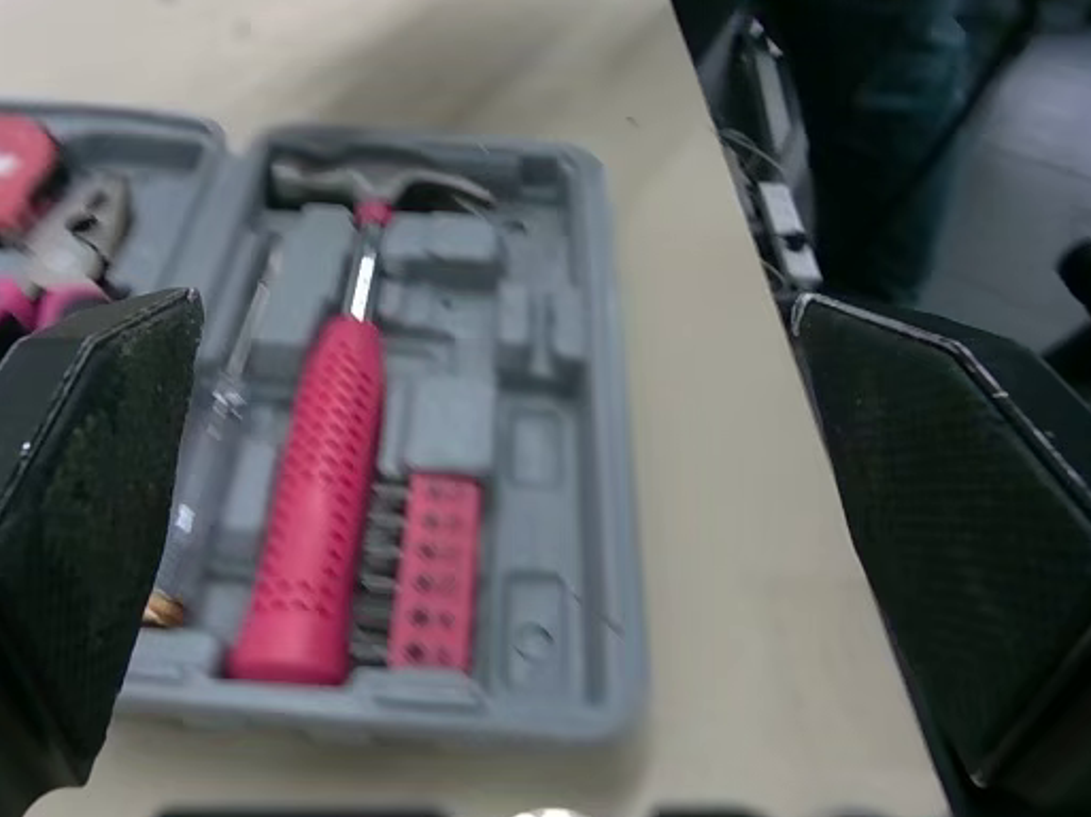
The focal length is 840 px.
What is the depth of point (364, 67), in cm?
38.8
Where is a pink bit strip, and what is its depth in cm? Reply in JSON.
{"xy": [432, 577], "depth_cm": 17.7}
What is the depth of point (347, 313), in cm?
23.8
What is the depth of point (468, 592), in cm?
17.6
